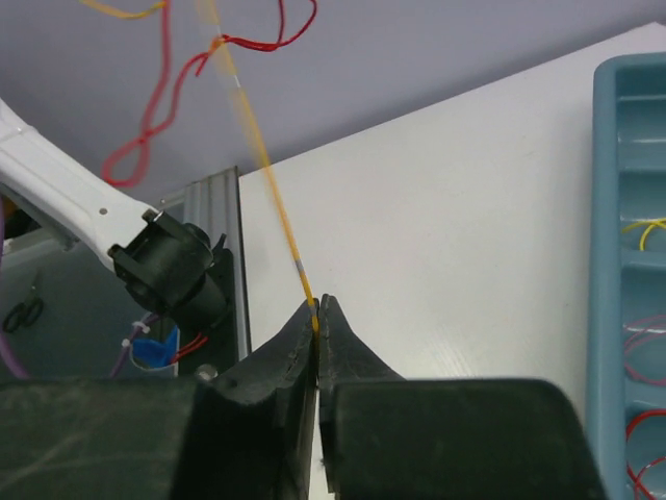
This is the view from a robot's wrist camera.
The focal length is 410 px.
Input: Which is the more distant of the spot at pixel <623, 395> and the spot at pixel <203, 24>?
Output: the spot at pixel <203, 24>
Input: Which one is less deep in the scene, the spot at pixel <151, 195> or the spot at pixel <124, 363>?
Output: the spot at pixel <124, 363>
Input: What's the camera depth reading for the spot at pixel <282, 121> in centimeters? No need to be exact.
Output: about 64cm
